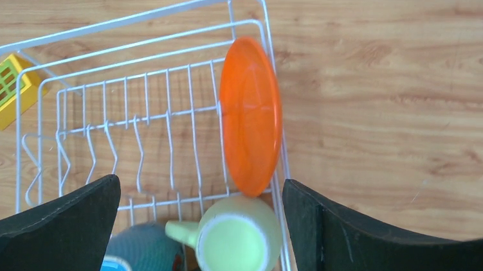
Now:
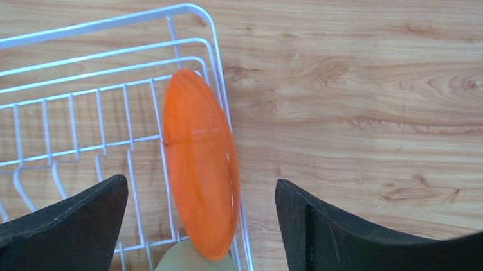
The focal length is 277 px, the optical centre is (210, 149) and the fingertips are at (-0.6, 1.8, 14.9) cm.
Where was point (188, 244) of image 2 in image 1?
[235, 197]
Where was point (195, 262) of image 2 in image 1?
[240, 204]
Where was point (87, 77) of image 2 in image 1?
[159, 57]
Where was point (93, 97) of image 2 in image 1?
[163, 77]
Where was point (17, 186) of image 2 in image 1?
[100, 148]
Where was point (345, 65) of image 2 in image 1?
[388, 47]
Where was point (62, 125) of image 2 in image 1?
[137, 101]
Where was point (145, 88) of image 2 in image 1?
[205, 71]
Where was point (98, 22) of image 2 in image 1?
[169, 7]
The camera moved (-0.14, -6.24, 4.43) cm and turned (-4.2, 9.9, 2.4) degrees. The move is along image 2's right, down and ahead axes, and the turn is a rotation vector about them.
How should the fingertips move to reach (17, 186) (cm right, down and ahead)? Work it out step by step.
In image 1: (100, 148)
Lens distortion: small
Without the rotation = (100, 148) rotated by (4.2, -9.9, -2.4) degrees = (39, 133)
Shift in y = 133 − 186 = -53 px
Pixels from centre = 133 − 149 = -16 px
Depth = (focal length × move down − pixels from centre × move ahead) / shift = (277 × (-6.24) − (-16) × 4.43) / (-53) = (-1728.48 − (-70.88)) / (-53) = -1657.6 / (-53) = 31.3 cm
Right of the camera ≈ -22.2 cm
Down from the camera ≈ 4.3 cm
Offset = (right, down, depth) − fingertips = (-22.2, 4.3, 31.3) − (-0.6, 1.8, 14.9) = (-21.6, 2.5, 16.4) cm
Would the fingertips close on that exact spot? no
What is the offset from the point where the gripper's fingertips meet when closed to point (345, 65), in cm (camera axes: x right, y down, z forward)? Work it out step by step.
In image 1: (388, 47)
Lens distortion: small
Without the rotation = (388, 47) rotated by (4.2, -9.9, -2.4) degrees = (326, 27)
Shift in y = 27 − 65 = -38 px
Pixels from centre = 27 − 149 = -122 px
Depth = (focal length × move down − pixels from centre × move ahead) / shift = (277 × (-6.24) − (-122) × 4.43) / (-38) = (-1728.48 − (-540.46)) / (-38) = -1188.02 / (-38) = 31.3 cm
Right of the camera = (x − centre x) × depth / focal length = (345 − 210) × 31.3 / 277 = 15.3 cm
Down from the camera = (y − centre y) × depth / focal length = (65 − 149) × 31.3 / 277 = -9.5 cm
Offset = (right, down, depth) − fingertips = (15.3, -9.5, 31.3) − (-0.6, 1.8, 14.9) = (15.9, -11.3, 16.4) cm
Would the fingertips close on that exact spot? no
